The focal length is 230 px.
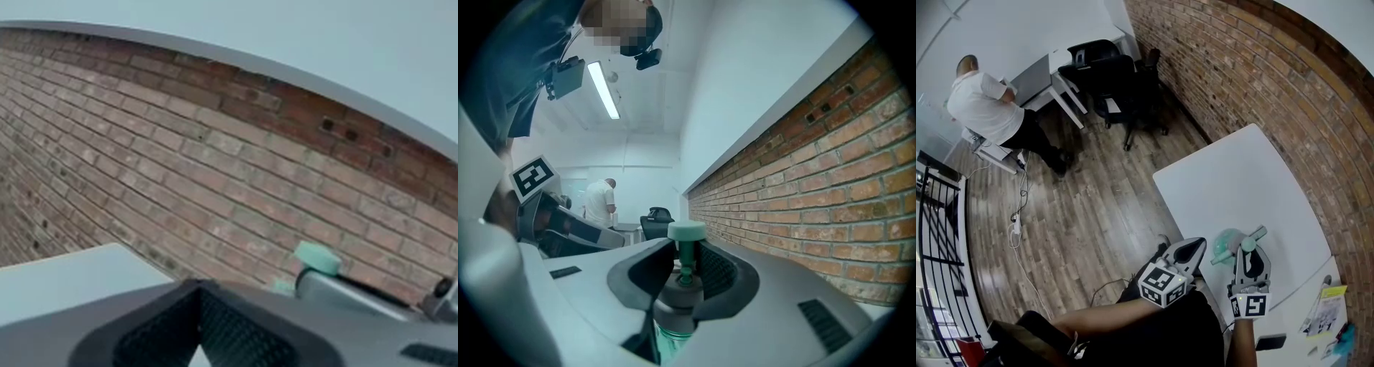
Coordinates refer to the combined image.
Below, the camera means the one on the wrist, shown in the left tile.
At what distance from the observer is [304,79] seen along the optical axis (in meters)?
0.570

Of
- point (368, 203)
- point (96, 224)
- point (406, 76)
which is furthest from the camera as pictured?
point (96, 224)

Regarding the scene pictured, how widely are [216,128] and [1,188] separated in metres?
1.140

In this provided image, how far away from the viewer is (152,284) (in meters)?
0.595

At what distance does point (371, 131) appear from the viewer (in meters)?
0.632

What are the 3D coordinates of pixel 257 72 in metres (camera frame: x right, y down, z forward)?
(0.089, -0.332, 0.641)

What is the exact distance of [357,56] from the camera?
1.685ft

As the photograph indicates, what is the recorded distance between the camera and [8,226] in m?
0.819

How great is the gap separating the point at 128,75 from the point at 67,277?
0.729 meters

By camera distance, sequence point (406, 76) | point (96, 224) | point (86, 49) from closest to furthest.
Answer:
point (406, 76), point (96, 224), point (86, 49)

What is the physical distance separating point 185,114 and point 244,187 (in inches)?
12.13

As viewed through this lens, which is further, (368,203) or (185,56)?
(185,56)

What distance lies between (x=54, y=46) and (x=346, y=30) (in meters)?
1.324

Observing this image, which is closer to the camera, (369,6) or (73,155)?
(369,6)

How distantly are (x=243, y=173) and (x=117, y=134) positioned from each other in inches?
18.76

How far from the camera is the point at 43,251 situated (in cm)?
77.1

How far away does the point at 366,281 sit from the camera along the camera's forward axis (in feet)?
1.975

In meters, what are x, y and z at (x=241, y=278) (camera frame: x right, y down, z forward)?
(0.041, 0.279, 0.654)

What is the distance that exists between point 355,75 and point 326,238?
442mm

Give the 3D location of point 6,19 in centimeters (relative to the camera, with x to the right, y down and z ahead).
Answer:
(-131.8, -99.6, 80.0)

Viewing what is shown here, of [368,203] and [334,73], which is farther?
[368,203]

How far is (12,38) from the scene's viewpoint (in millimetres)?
975

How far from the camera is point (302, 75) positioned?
0.554 m
